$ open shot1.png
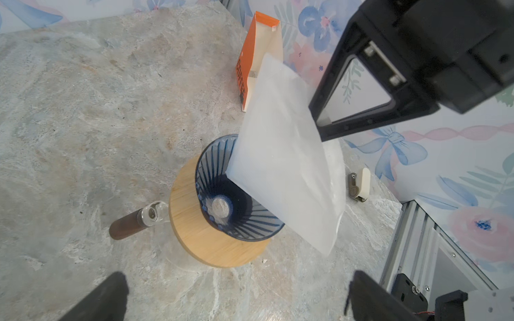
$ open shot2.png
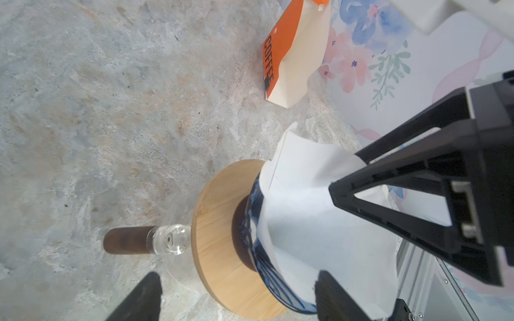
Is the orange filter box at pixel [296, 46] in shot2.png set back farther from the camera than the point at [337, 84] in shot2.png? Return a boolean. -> False
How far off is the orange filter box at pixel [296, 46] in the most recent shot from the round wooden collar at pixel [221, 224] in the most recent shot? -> 29.4 cm
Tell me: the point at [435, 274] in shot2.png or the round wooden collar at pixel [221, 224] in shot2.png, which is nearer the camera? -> The round wooden collar at pixel [221, 224] in shot2.png
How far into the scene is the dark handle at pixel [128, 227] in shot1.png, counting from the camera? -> 24.1 cm
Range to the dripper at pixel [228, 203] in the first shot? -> 27.6 cm
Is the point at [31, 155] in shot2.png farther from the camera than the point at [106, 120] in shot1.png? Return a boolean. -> False
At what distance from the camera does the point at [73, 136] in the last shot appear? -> 23.8 cm
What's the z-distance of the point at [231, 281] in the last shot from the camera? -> 17.4 cm
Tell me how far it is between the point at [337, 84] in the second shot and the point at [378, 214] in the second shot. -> 50.7 cm
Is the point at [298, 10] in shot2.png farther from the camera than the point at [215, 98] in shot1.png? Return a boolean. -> False
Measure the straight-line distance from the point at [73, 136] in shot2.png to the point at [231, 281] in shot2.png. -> 22.3 cm
